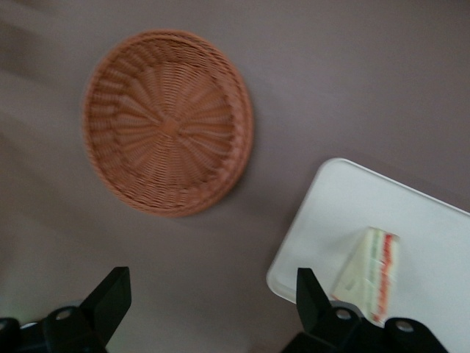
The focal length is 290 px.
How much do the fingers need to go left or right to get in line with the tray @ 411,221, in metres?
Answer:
That's 0.296 metres right.
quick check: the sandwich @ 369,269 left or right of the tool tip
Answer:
Right, I think.
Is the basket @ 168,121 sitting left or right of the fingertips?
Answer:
Hmm, left.
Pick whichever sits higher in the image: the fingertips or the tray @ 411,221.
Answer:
The tray @ 411,221 is higher in the image.
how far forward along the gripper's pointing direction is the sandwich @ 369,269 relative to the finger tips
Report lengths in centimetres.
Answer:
About 24.7 centimetres, forward only.
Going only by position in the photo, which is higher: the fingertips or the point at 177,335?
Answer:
In the photo, the fingertips appear higher than the point at 177,335.
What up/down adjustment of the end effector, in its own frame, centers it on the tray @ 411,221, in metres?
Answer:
The TCP, moving up or down in the gripper's frame to center on the tray @ 411,221, needs to go 0.063 metres down.
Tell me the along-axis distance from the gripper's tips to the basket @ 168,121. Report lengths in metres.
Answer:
Roughly 0.346 metres ahead of the tips.
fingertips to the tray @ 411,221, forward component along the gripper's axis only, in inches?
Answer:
11.3 inches.
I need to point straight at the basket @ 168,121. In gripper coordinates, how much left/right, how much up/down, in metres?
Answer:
In the gripper's own frame, pointing the fingers straight at the basket @ 168,121 calls for a shift of 0.103 metres left and 0.097 metres up.
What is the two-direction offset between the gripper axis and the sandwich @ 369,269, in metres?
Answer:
Move the gripper 0.214 metres right and 0.125 metres down.
